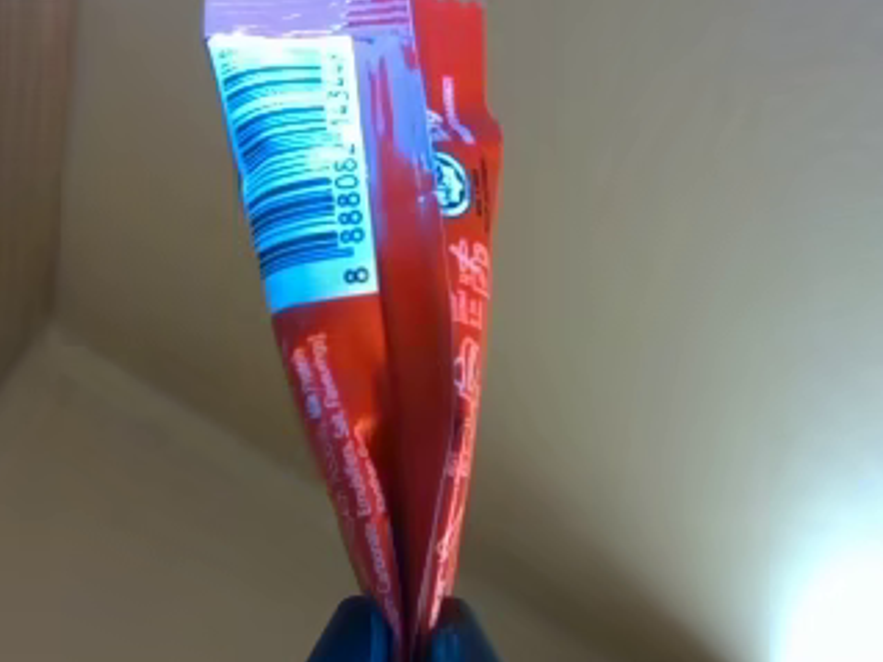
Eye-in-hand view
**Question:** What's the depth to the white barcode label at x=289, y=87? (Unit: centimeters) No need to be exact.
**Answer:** 10 centimeters or so.

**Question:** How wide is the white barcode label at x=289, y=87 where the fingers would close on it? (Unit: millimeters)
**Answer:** Approximately 14 millimeters.

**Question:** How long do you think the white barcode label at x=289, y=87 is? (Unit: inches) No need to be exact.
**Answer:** Looks like 1 inch.

